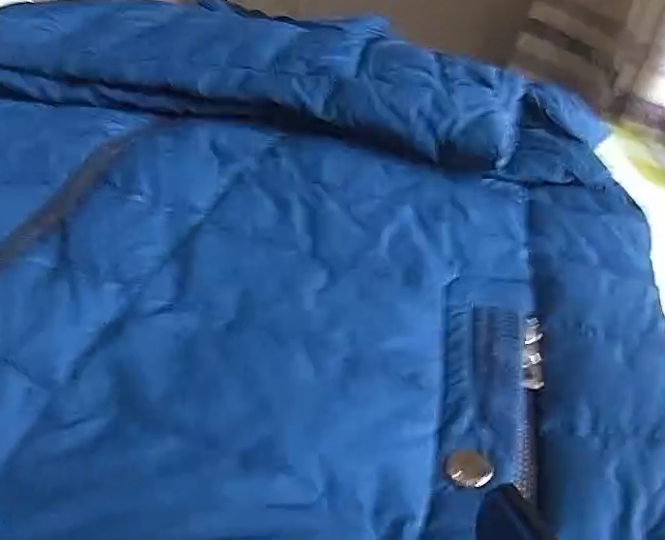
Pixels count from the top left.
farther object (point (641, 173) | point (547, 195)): point (641, 173)
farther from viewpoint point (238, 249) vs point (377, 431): point (238, 249)
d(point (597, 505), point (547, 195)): 7 inches
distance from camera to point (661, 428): 7 inches
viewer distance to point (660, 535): 6 inches
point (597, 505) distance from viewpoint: 6 inches
